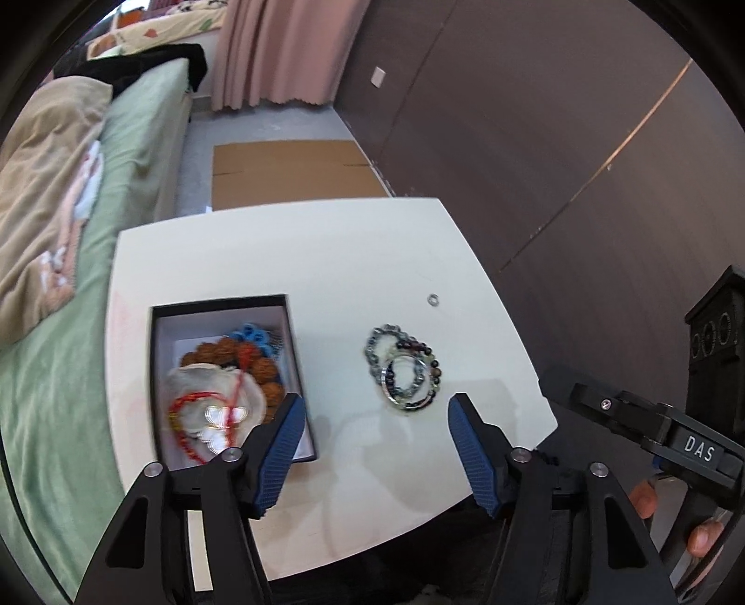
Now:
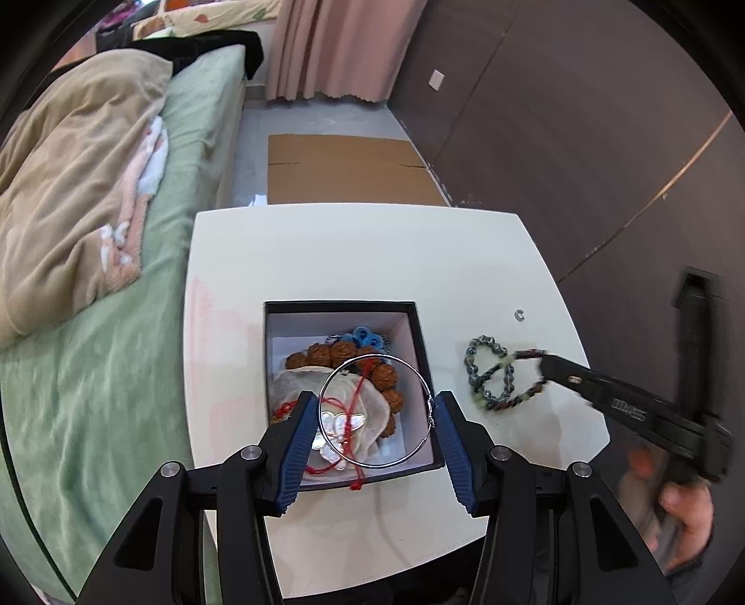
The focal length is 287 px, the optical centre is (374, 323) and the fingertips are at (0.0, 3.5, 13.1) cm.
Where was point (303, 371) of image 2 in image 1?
[190, 368]
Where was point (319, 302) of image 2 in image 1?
[199, 302]
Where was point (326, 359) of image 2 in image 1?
[210, 356]
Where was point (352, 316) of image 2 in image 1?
[233, 314]
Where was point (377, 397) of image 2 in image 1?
[255, 390]
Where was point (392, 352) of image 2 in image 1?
[279, 346]
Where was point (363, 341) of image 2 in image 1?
[247, 337]
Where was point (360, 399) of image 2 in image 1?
[243, 392]
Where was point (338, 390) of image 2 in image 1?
[221, 384]
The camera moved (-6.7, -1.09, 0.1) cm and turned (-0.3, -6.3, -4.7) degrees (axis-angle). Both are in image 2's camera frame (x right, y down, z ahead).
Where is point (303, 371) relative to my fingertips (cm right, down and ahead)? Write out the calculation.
Same point in image 1: (190, 368)
Lens distortion: too large to triangulate
Depth ≈ 18.8 cm
Right of the camera ≈ -4.8 cm
Down from the camera ≈ 3.2 cm
Offset = (right, down, depth) - fingertips = (-4.8, 3.2, 18.8) - (0.0, 3.5, 13.1) = (-4.8, -0.3, 5.7) cm
Between the fingers? no
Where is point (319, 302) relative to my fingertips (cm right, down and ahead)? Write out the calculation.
Same point in image 1: (199, 302)
Lens distortion: too large to triangulate
Depth ≈ 17.8 cm
Right of the camera = (x - centre x) × depth / focal length = (319 - 374) × 17.8 / 287 = -3.4 cm
Down from the camera = (y - centre y) × depth / focal length = (302 - 323) × 17.8 / 287 = -1.3 cm
Offset = (right, down, depth) - fingertips = (-3.4, -1.3, 17.8) - (0.0, 3.5, 13.1) = (-3.4, -4.8, 4.7) cm
Between the fingers? no
